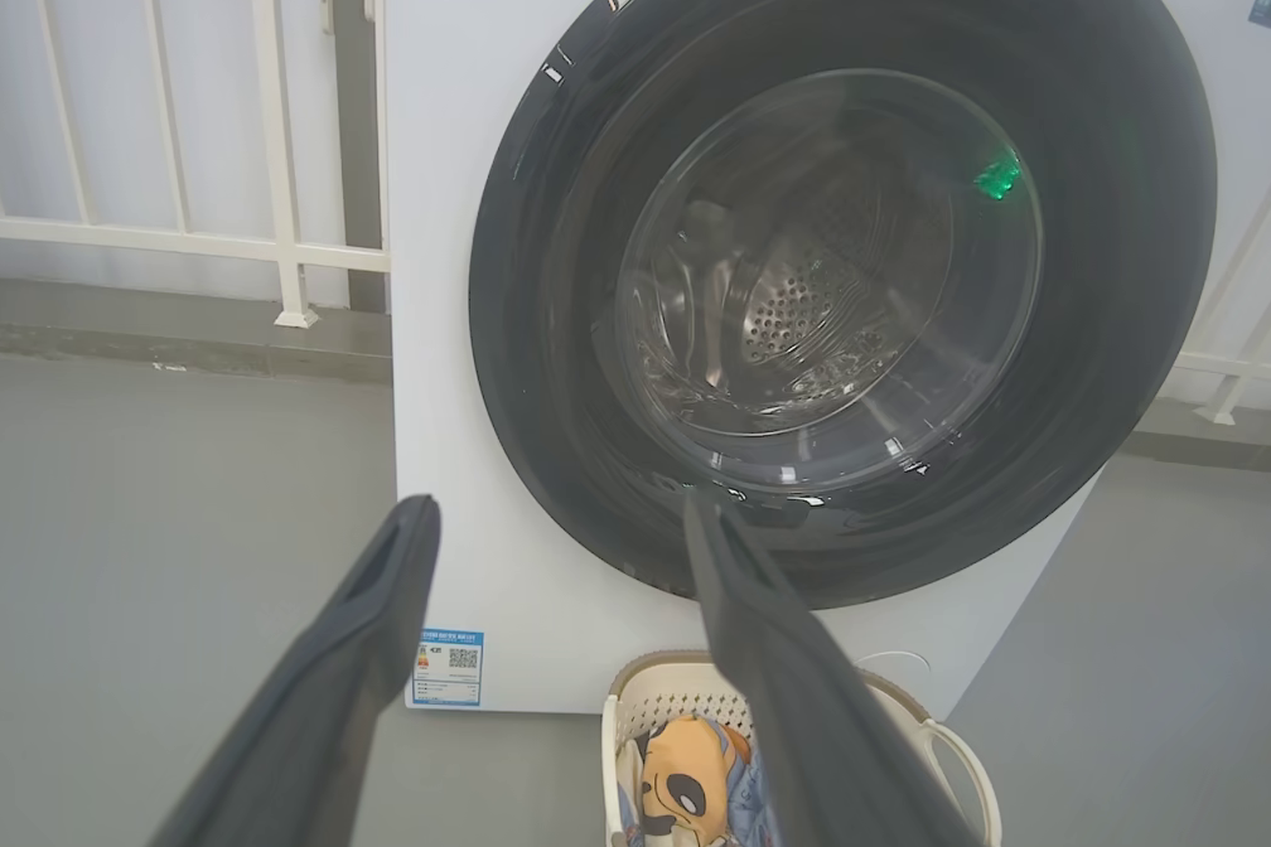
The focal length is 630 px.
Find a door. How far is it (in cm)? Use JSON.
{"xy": [554, 337], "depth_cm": 41.8}
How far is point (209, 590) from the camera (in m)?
0.73
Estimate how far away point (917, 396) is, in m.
0.49
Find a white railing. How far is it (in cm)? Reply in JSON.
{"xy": [90, 228], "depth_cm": 111.5}
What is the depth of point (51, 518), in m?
0.81
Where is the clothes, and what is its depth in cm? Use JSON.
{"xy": [686, 777], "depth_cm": 51.7}
